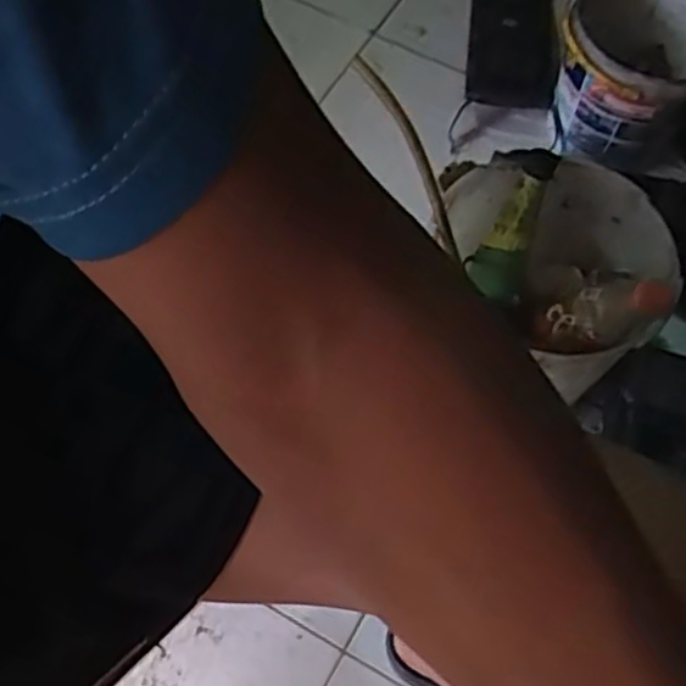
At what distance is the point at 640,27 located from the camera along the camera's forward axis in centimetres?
122.8

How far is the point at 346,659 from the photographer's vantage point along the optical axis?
0.853 metres

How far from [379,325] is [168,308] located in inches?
1.87

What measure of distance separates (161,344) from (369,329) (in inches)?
2.02

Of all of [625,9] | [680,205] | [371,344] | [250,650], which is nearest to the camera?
[371,344]

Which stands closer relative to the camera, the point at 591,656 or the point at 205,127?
the point at 205,127

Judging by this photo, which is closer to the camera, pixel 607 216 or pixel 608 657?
pixel 608 657

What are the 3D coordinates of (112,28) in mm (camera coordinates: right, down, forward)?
(-40, -54, 144)

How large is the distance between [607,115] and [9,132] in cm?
106.4

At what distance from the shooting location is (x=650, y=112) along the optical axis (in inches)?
41.58

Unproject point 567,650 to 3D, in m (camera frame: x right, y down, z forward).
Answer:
(0.055, 0.075, 0.198)

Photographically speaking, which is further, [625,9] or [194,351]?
[625,9]

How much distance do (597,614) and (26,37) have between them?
17.1 centimetres

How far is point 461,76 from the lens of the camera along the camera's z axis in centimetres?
129.7

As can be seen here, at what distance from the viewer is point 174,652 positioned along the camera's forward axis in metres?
0.845

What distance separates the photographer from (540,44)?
1281 millimetres

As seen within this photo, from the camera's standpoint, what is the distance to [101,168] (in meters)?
0.155

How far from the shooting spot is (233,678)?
84.1cm

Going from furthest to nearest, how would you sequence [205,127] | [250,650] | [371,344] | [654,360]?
[654,360] → [250,650] → [371,344] → [205,127]

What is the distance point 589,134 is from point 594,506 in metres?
1.046

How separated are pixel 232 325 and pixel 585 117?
1.062 m

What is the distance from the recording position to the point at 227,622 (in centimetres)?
86.9

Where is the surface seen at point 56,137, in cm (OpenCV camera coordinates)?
(-5.2, -3.7, 15.1)
